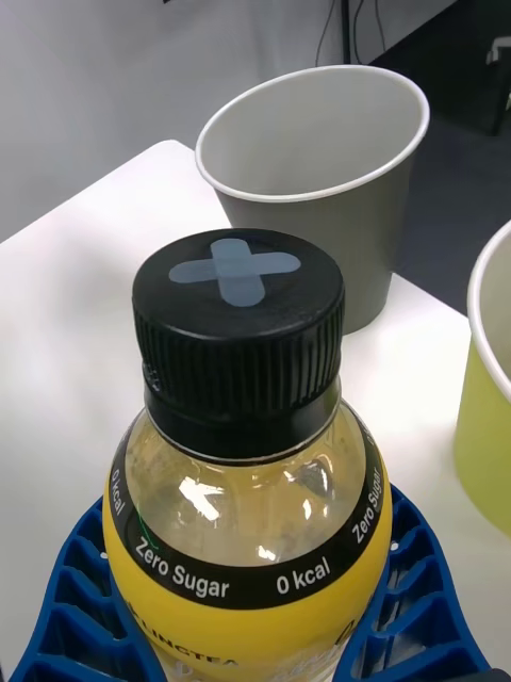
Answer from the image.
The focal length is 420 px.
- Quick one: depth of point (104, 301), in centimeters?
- 65.2 cm
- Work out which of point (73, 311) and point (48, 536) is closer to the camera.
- Point (48, 536)
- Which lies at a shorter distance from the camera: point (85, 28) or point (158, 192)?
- Point (158, 192)
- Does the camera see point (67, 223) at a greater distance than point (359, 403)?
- Yes
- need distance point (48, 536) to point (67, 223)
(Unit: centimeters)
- 57.9 cm
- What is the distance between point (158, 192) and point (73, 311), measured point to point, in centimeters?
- 28.6 cm
